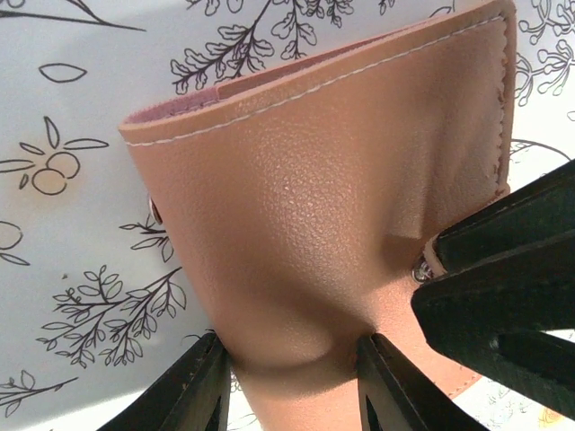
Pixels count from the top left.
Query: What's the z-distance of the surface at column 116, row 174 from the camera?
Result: Around 0.072m
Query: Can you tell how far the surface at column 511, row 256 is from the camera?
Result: Around 0.061m
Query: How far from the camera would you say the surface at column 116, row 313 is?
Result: Around 0.083m
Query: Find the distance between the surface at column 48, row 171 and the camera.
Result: Around 0.068m
